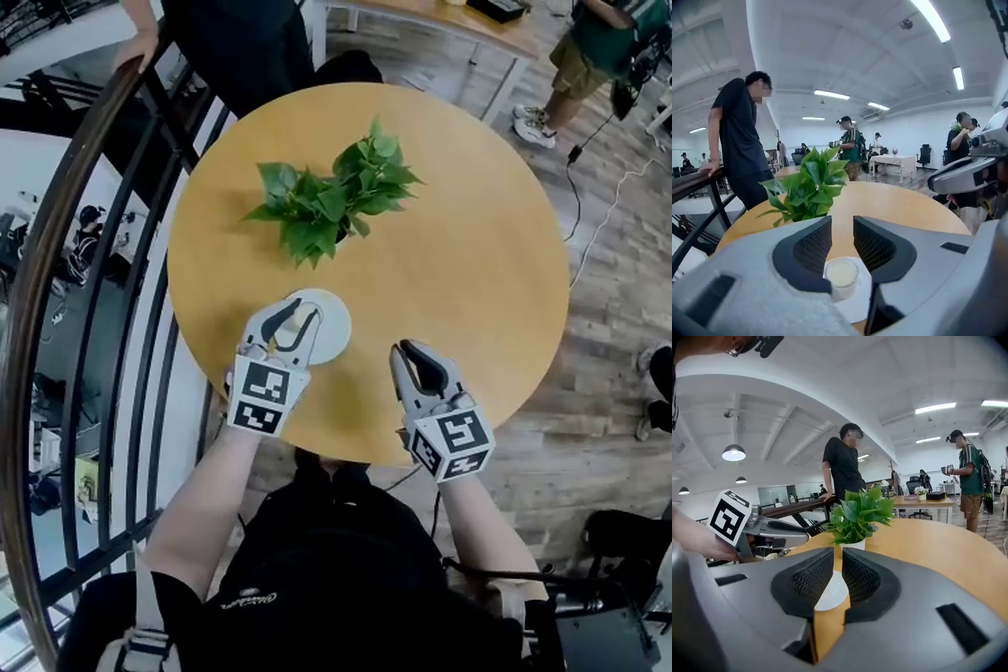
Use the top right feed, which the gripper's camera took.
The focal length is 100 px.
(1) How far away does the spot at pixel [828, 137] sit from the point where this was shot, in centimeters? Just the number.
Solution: 624.6
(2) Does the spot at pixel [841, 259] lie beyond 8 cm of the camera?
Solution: Yes.
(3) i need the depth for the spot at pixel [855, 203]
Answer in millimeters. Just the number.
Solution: 506
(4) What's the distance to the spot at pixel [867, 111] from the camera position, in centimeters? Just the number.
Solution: 548.6
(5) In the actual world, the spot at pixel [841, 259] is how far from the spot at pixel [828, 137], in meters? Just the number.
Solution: 6.448
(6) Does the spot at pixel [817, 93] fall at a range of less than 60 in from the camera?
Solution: No.
